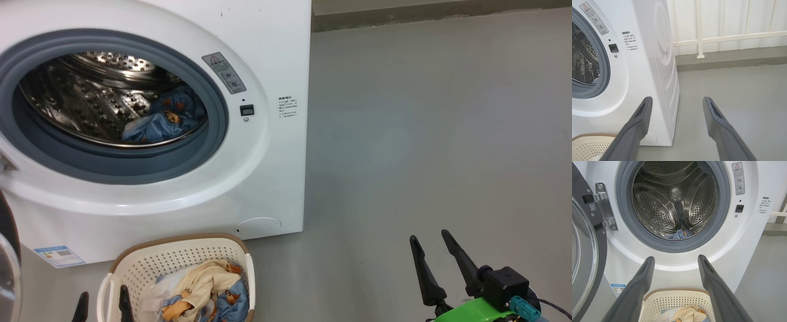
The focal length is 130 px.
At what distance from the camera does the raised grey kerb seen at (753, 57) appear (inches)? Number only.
40.5

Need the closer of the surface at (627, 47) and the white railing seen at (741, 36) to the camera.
surface at (627, 47)

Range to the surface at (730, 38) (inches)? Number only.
41.5

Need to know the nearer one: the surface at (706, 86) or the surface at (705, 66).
surface at (706, 86)

